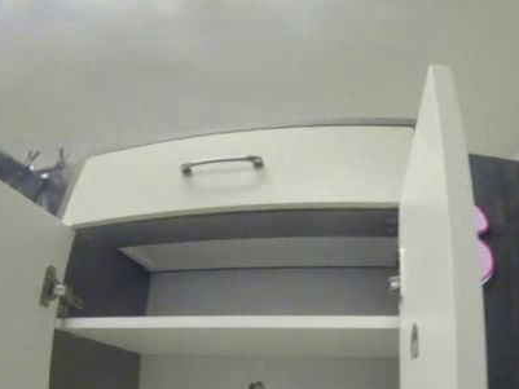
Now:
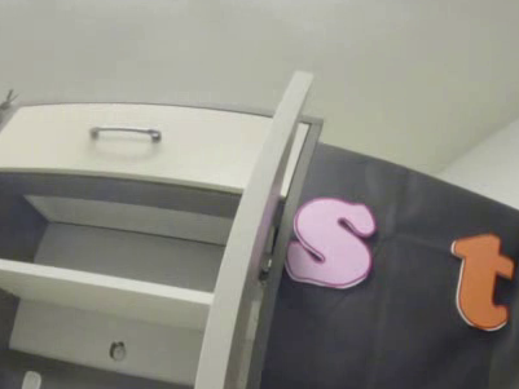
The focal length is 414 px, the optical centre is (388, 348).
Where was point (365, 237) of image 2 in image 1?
[481, 233]
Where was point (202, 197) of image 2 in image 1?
[324, 217]
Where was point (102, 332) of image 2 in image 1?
[237, 375]
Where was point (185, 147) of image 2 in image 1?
[291, 169]
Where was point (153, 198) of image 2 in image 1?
[270, 228]
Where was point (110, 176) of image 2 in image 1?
[219, 212]
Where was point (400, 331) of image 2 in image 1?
out of view
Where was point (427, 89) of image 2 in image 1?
[475, 77]
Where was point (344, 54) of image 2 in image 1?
[383, 58]
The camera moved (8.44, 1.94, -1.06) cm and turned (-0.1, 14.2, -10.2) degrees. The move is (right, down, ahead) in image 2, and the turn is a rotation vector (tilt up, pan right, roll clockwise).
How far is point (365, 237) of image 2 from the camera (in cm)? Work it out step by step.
Match in image 1: (481, 233)
Lens distortion: too large to triangulate
Depth by eye ≈ 90.5 cm
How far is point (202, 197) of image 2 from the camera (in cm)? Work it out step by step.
Match in image 1: (324, 217)
Lens distortion: too large to triangulate
Depth by eye ≈ 47.4 cm
